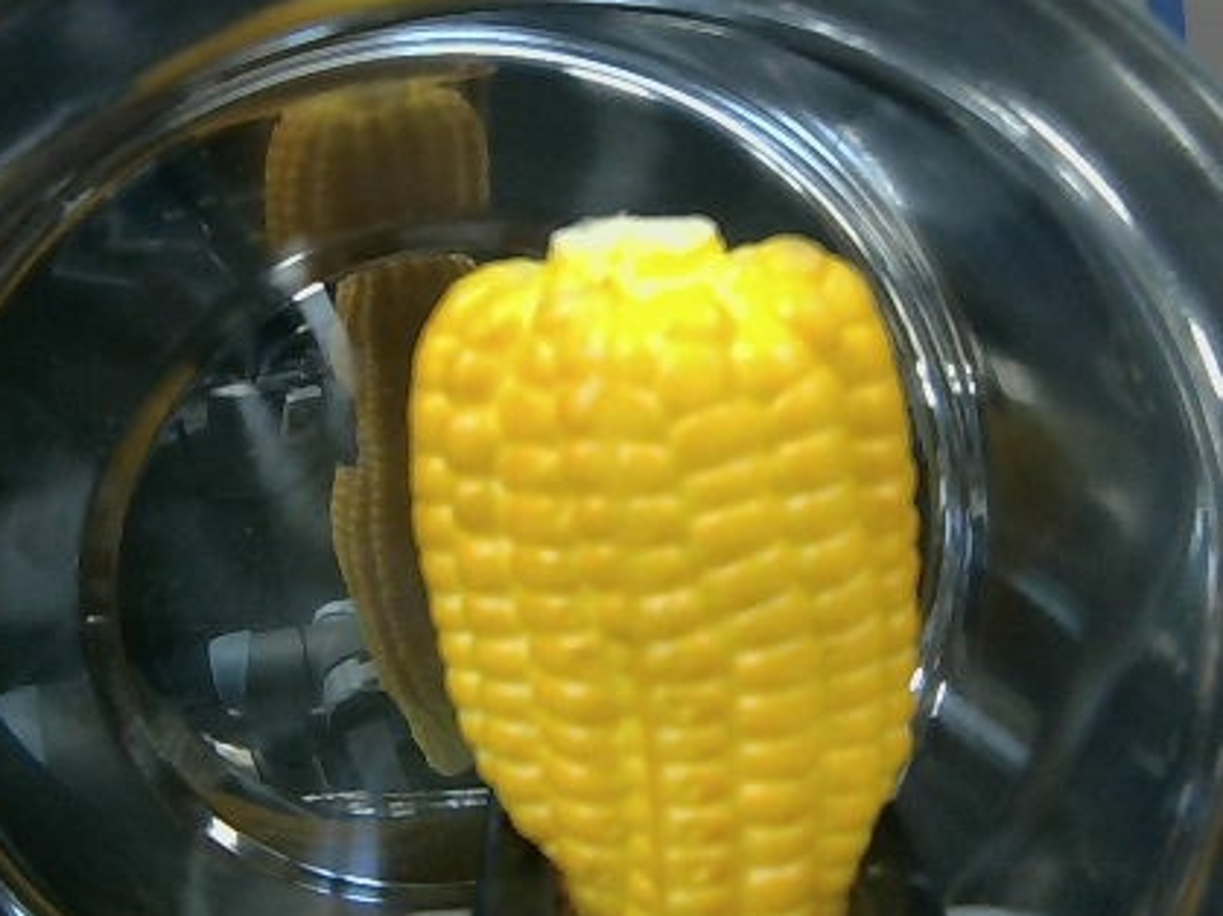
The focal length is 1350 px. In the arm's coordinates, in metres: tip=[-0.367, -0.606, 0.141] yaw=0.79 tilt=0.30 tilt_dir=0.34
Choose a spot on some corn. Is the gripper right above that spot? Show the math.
Corn: pixel (669, 523)
Going straight down, the gripper lands at: (681, 853)
Offset right in the picture ~ -0.011 m
Offset up in the picture ~ 0.052 m
Picture right, in the arm's axes = (cos(yaw), sin(yaw)) = (cos(0.79), sin(0.79)) = (0.704, 0.710)
Picture up, in the arm's axes = (-sin(yaw), cos(yaw)) = (-0.710, 0.704)
Move = offset right * picture right + offset up * picture up = -0.011 * (0.704, 0.710) + 0.052 * (-0.710, 0.704) = (-0.045, 0.029) m
Target = tip + move = (-0.367, -0.606) + (-0.045, 0.029) = (-0.412, -0.577) m
Distance to move = sqrt((-0.045)**2 + 0.029**2) = 0.054 m
Lined up (within 0.02 m)? 0.054 >= 0.02, so no
